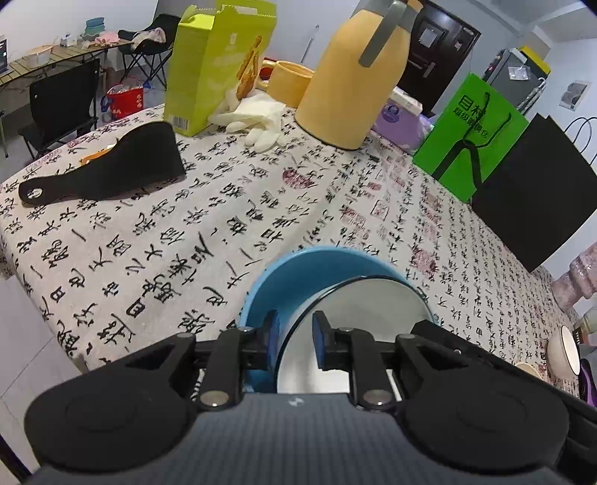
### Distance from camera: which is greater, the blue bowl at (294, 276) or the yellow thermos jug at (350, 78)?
Probably the yellow thermos jug.

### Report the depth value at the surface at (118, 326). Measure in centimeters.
Its depth is about 16.9 centimeters.

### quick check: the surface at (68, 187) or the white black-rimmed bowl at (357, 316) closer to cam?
The white black-rimmed bowl at (357, 316) is in front.

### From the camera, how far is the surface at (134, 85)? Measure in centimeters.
Depth: 148.2 centimeters.

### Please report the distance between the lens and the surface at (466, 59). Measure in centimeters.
About 310.5 centimeters.

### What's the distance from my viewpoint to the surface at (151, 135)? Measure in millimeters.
The depth is 255 millimeters.

